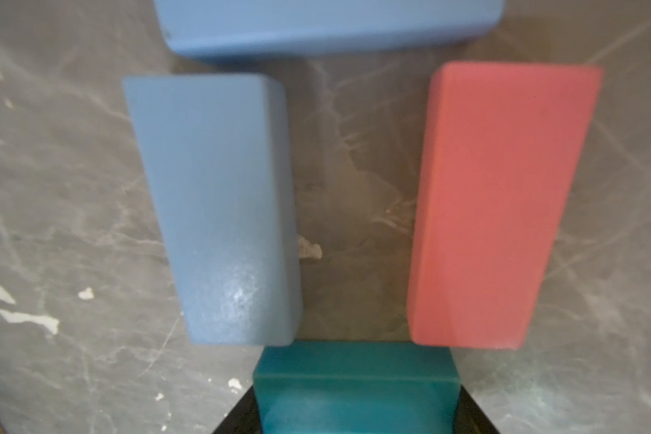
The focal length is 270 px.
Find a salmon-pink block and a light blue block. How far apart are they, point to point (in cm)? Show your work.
Salmon-pink block: pixel (484, 293), depth ≈ 6.4 cm
Light blue block: pixel (210, 123), depth ≈ 5.5 cm
Offset across the image ≈ 6.8 cm
Depth offset = 6.4 − 5.5 = 0.9 cm
Straight-line distance = √(offset across the image² + depth offset²) = √(6.8² + 0.9²) = 6.9 cm
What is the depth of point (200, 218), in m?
0.062
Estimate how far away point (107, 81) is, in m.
0.065
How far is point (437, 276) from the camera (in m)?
0.063
